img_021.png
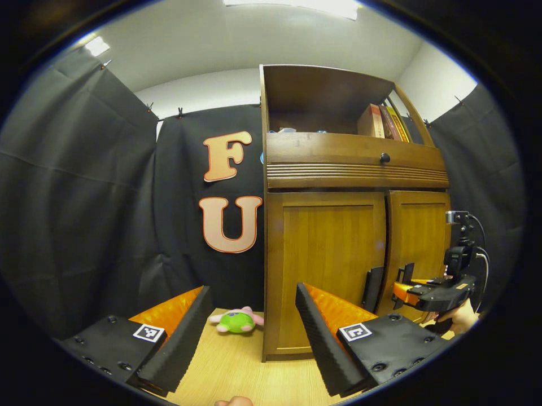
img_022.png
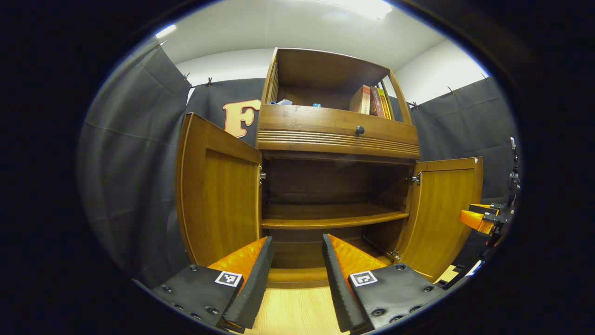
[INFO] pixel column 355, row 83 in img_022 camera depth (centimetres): 71.8
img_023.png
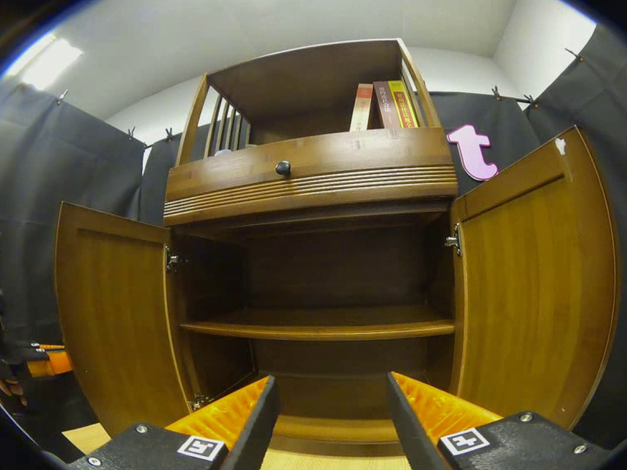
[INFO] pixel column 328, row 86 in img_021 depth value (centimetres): 63.4
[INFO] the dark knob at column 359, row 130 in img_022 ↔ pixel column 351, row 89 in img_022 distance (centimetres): 62.8
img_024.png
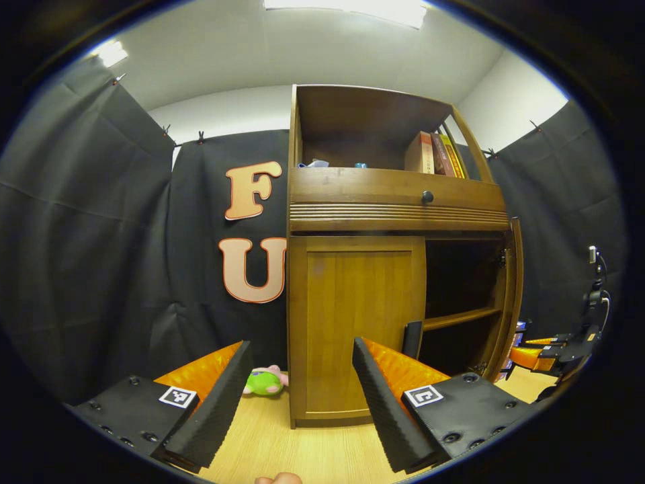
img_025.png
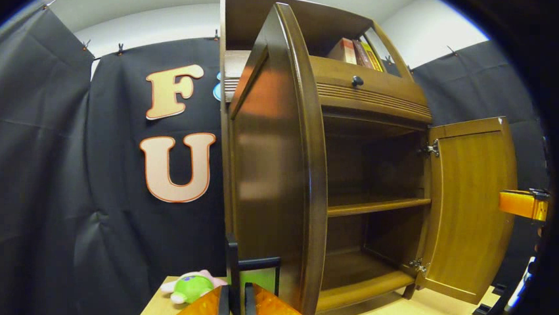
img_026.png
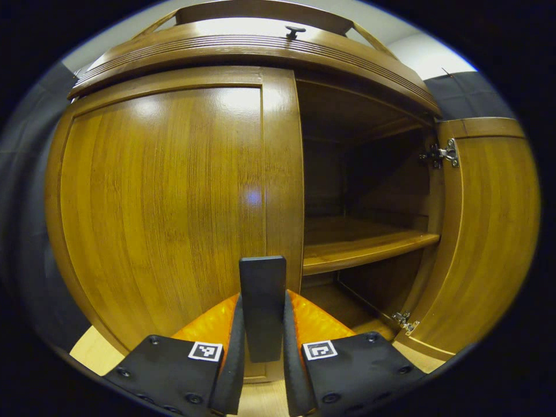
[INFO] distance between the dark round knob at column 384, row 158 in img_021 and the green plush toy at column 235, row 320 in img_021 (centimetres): 78.2
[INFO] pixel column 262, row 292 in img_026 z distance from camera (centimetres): 11.9
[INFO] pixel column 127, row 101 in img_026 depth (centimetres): 9.9
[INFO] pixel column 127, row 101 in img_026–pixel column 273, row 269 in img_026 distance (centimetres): 21.2
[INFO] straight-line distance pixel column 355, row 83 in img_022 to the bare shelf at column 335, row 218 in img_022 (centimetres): 85.6
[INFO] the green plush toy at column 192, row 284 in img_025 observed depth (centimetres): 50.1
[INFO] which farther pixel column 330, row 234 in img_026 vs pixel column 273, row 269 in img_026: pixel column 330, row 234 in img_026
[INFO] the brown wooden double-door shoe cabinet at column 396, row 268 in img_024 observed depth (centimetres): 41.2
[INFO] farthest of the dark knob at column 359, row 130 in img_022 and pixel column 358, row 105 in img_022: pixel column 358, row 105 in img_022
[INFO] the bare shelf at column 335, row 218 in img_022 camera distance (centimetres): 45.7
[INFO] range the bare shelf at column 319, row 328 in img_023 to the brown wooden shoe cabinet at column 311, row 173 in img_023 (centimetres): 33.2
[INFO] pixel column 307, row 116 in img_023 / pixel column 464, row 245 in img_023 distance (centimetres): 85.6
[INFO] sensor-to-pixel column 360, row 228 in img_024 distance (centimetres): 40.4
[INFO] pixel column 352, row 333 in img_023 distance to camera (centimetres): 42.9
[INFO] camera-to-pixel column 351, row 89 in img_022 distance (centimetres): 78.0
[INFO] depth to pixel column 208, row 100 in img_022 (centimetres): 89.5
